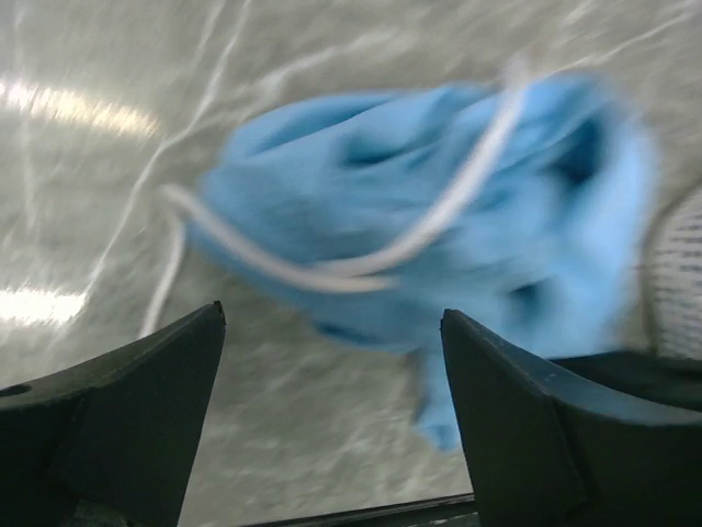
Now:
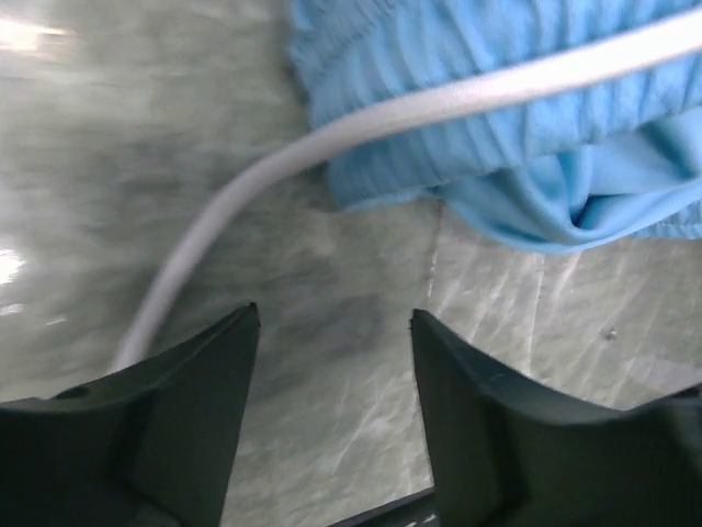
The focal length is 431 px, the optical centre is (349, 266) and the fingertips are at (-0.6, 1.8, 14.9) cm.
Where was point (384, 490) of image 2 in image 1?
[363, 496]
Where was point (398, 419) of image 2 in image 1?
[376, 443]
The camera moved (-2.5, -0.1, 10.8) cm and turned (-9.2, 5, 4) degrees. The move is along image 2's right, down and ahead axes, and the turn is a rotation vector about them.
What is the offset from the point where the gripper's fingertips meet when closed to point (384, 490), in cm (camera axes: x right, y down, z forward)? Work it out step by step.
Same point in image 1: (363, 496)
Lens distortion: small
With the camera's turn undone = (363, 496) rotated by (9.2, -5, -4) degrees = (338, 413)
Disparity in y = 413 - 490 = -77 px
Pixels from centre = 413 - 266 = 147 px
Depth = (focal length * move down - pixels from centre * move ahead) / disparity = (431 * (-0.1) - 147 * 10.8) / (-77) = (-43.1 - 1587.6) / (-77) = -1630.7 / (-77) = 21.2 cm
Right of the camera = (x - centre x) * depth / focal length = (384 - 349) * 21.2 / 431 = 1.7 cm
Down from the camera = (y - centre y) * depth / focal length = (490 - 266) * 21.2 / 431 = 11.0 cm
Offset = (right, down, depth) - fingertips = (1.7, 11.0, 21.2) - (-0.6, 1.8, 14.9) = (2.3, 9.2, 6.3) cm
Would the fingertips close on that exact spot? no
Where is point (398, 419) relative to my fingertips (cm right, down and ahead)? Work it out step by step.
Same point in image 1: (376, 443)
Lens distortion: small
With the camera's turn undone = (376, 443) rotated by (9.2, -5, -4) degrees = (347, 365)
Disparity in y = 365 - 419 = -54 px
Pixels from centre = 365 - 266 = 99 px
Depth = (focal length * move down - pixels from centre * move ahead) / disparity = (431 * (-0.1) - 99 * 10.8) / (-54) = (-43.1 - 1069.2) / (-54) = -1112.3 / (-54) = 20.6 cm
Right of the camera = (x - centre x) * depth / focal length = (398 - 349) * 20.6 / 431 = 2.3 cm
Down from the camera = (y - centre y) * depth / focal length = (419 - 266) * 20.6 / 431 = 7.3 cm
Offset = (right, down, depth) - fingertips = (2.3, 7.3, 20.6) - (-0.6, 1.8, 14.9) = (2.9, 5.5, 5.7) cm
Would the fingertips close on that exact spot? no
